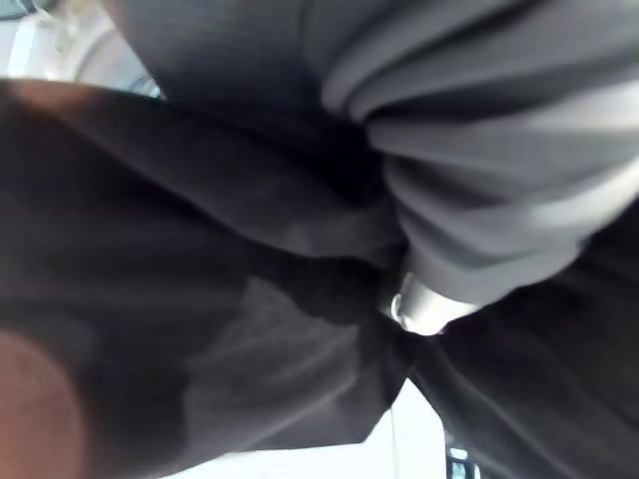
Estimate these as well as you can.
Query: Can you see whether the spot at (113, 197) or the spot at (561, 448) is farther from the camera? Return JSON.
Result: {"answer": "spot at (561, 448)"}
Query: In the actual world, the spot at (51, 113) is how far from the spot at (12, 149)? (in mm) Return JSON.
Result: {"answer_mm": 13}
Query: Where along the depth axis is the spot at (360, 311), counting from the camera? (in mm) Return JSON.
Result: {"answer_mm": 107}
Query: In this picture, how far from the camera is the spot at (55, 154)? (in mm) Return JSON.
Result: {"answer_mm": 81}
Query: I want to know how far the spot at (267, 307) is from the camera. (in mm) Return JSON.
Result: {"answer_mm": 98}
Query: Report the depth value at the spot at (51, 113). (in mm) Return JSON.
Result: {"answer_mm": 80}
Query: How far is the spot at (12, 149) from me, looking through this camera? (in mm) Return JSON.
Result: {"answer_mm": 78}
